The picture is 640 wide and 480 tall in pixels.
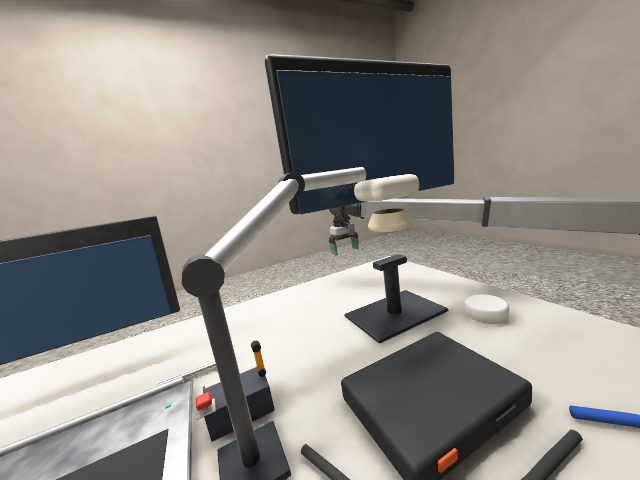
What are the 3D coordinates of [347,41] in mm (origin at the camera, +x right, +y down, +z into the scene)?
(443, -3198, 4163)

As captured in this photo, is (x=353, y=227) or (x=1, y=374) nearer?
(x=353, y=227)

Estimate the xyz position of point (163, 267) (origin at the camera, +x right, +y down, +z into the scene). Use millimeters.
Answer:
(-450, 79, 743)

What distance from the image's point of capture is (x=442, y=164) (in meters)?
0.768

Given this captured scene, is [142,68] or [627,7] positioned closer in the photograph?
[627,7]

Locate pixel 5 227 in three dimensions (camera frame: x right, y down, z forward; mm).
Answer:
(-3405, -135, 2798)

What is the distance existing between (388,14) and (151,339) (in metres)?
5.749

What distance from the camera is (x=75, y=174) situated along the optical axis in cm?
298.1

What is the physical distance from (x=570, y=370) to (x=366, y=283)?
629 mm

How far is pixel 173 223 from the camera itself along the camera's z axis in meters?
3.470

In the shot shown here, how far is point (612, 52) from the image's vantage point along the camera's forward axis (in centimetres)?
237.6

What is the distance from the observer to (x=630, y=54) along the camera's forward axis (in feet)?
7.505

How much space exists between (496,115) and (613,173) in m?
1.392

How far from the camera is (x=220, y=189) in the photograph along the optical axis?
144.11 inches

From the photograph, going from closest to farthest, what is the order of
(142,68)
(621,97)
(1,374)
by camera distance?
1. (1,374)
2. (621,97)
3. (142,68)

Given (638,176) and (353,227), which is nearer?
(353,227)

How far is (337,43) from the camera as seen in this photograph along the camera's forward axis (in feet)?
13.440

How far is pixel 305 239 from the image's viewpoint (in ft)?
14.190

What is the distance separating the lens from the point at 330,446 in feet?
1.411

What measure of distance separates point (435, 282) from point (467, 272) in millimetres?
2166

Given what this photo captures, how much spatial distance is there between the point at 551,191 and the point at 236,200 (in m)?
3.992

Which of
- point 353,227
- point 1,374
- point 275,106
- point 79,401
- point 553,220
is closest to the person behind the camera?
point 275,106

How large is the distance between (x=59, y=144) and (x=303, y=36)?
136.01 inches
